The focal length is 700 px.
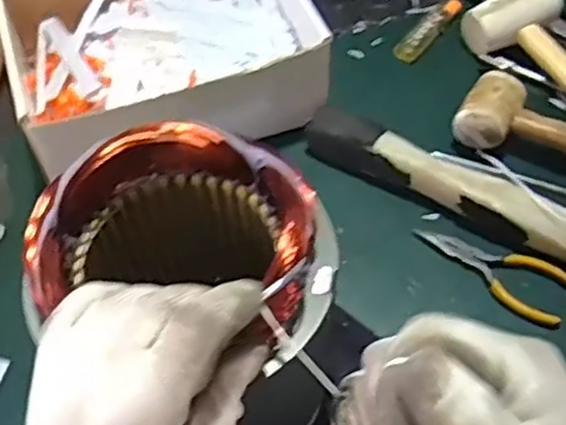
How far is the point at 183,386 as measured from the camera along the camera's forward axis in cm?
25.4

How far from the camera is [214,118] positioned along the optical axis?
58.6cm

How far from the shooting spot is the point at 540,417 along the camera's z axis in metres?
0.237

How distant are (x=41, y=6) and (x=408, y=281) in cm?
39.5

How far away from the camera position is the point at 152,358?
257 mm

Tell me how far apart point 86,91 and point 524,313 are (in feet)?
1.238

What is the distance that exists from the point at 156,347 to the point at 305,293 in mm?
105

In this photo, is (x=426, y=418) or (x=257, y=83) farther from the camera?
(x=257, y=83)

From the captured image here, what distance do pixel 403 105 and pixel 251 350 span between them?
376mm

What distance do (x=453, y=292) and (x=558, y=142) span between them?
0.156 m

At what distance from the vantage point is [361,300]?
0.525 metres

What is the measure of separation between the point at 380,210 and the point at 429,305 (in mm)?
86

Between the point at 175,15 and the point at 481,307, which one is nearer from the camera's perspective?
the point at 481,307

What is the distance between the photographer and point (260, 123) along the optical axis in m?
0.594

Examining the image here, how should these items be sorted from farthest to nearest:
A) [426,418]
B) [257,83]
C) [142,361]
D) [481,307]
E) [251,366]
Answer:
[257,83] > [481,307] > [251,366] > [142,361] > [426,418]

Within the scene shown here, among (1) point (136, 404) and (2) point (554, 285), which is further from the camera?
(2) point (554, 285)

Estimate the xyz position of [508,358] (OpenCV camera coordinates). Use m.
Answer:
(0.078, 0.051, 0.239)

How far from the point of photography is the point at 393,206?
1.830ft

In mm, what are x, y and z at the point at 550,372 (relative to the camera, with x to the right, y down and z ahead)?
(96, 58, 247)

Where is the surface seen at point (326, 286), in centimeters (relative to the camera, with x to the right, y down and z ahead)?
(2.1, 3.7, 34.6)

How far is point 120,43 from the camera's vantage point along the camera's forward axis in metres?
0.607

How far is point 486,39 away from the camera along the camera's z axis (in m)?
0.643

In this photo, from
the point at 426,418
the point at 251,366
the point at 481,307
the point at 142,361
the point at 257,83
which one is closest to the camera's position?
the point at 426,418
